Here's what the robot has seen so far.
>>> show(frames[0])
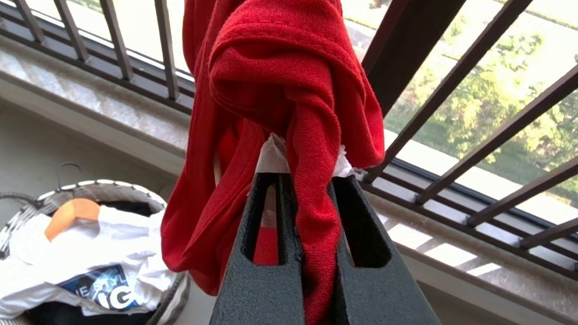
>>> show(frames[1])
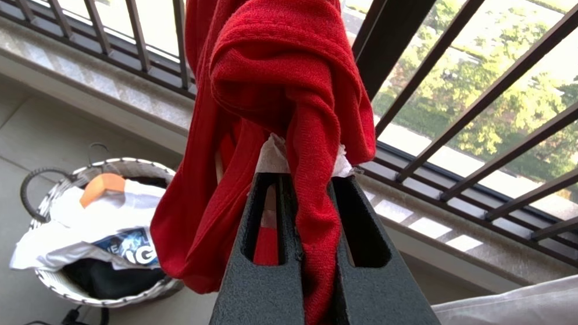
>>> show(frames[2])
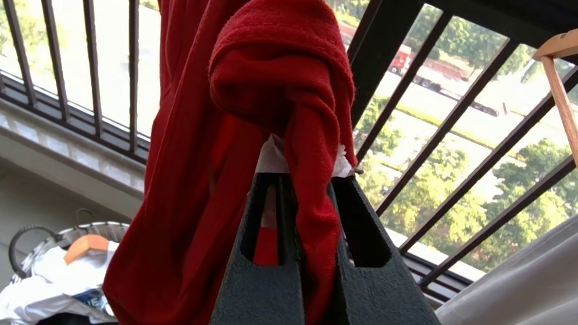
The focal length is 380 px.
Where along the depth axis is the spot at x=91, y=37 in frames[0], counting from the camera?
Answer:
86.4cm
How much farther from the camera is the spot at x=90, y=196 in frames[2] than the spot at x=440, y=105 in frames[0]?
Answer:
56.9cm
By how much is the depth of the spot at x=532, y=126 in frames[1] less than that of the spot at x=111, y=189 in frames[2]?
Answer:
45.9cm
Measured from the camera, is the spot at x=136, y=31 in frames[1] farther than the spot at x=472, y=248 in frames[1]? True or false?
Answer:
False
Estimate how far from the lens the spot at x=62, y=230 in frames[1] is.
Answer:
79.7cm
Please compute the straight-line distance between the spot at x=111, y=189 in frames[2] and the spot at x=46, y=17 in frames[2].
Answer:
52.5cm
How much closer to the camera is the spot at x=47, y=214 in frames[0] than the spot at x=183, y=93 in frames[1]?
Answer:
25.0cm
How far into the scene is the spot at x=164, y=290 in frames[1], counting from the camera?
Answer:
82.4cm
